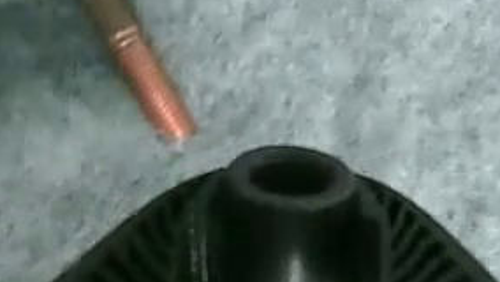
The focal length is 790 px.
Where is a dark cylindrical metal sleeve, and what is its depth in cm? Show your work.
Location: (284, 200)
Endpoints: (220, 279), (338, 279)
Apparent span = 338 - 220 = 118 px
Actual span: about 1.7 cm
Depth = focal length * actual span / apparent span = 790 * 1.7 / 118 = 11.4 cm
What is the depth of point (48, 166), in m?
0.18
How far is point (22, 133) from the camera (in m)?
0.18
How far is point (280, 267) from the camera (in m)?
0.11
